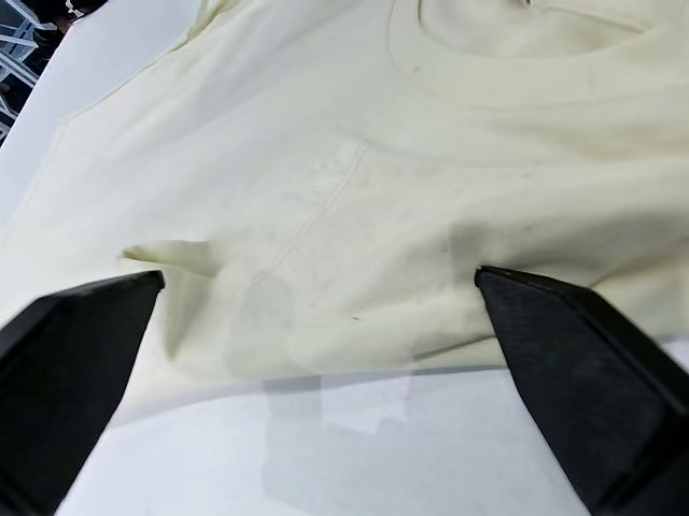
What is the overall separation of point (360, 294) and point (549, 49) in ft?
0.36

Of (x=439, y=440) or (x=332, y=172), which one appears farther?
(x=332, y=172)

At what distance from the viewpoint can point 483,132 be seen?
113 millimetres

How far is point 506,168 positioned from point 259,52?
22.4 centimetres

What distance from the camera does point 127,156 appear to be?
11.02 inches

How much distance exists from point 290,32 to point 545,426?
27.3 centimetres

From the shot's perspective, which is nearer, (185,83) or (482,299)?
(482,299)

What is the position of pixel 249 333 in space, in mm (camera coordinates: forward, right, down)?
(129, -37, 24)

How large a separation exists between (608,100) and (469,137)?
0.04 metres

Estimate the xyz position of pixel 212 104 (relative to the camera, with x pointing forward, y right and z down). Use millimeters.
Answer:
(245, -97, -126)

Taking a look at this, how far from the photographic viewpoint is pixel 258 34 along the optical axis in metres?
0.25

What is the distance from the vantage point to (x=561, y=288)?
0.07 meters

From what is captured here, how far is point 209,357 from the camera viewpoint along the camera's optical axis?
0.13m

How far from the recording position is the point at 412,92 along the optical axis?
0.467 ft

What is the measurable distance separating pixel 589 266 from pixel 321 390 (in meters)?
0.09

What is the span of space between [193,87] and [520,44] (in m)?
0.25

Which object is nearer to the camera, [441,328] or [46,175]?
[441,328]

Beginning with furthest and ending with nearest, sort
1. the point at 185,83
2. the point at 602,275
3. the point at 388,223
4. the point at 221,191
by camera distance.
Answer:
the point at 185,83 → the point at 221,191 → the point at 388,223 → the point at 602,275

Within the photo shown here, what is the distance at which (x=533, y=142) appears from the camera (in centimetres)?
10.2

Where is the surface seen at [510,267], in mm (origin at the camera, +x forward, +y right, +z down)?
(92, 47, -2)

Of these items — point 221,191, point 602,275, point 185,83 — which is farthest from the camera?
point 185,83

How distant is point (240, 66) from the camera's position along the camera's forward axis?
0.25 meters

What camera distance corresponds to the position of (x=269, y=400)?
4.80 inches
